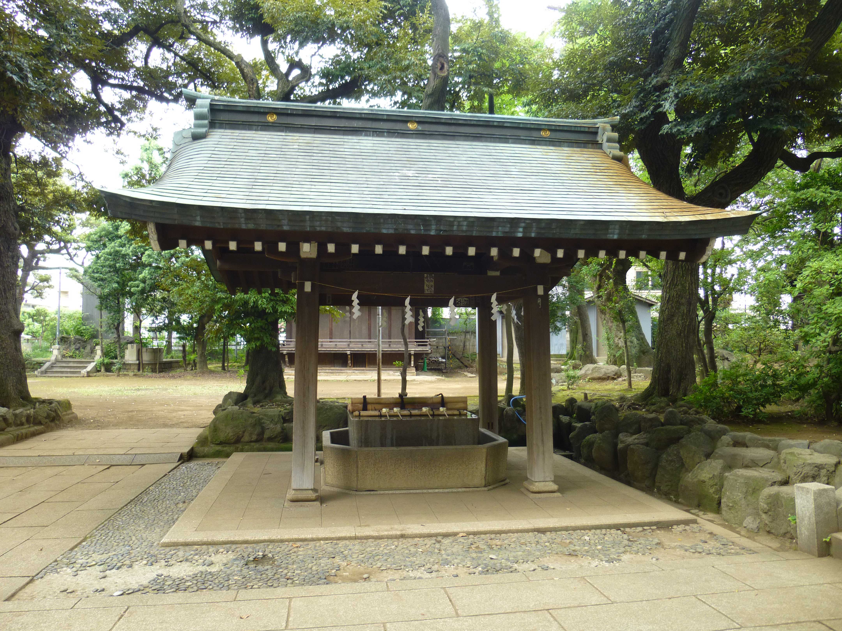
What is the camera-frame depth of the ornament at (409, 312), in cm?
613.1
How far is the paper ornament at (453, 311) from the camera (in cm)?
572.9
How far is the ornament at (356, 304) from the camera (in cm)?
559.0
